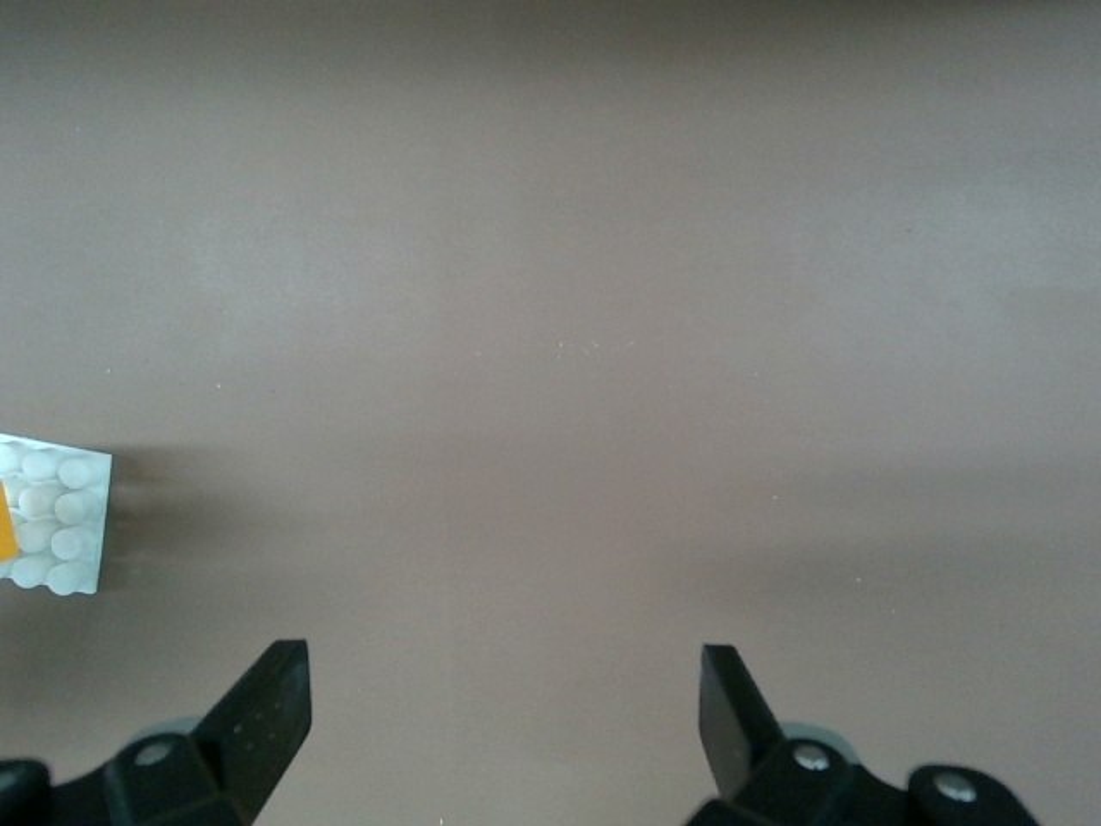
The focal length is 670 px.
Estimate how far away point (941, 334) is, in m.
0.535
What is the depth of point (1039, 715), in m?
0.562
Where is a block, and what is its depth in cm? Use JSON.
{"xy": [55, 482], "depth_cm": 56.8}
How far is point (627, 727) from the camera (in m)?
0.580
